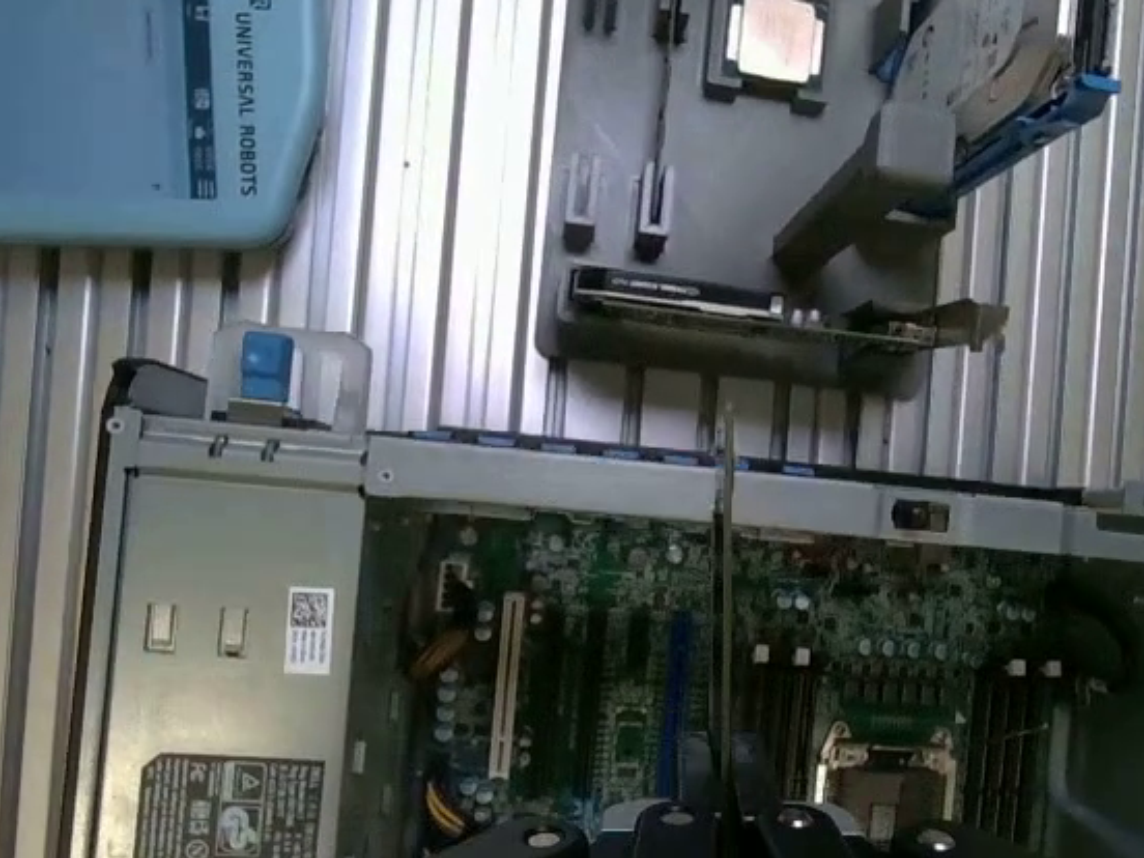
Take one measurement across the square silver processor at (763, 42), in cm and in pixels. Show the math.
Real size ≈ 4.9 cm
Opposite edges: (728, 42), (821, 42)
Size in the image = 821 − 728 = 93 px
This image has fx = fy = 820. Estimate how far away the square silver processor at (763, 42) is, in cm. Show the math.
Distance = focal length × real size ÷ size in the image = 820 × 4.9 ÷ 93 = 43.2 cm
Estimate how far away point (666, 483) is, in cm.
24.9
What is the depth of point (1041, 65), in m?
0.30
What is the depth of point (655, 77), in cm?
41.4
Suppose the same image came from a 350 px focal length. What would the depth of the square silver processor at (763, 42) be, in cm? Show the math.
Distance = focal length × real size ÷ size in the image = 350 × 4.9 ÷ 93 = 18.4 cm
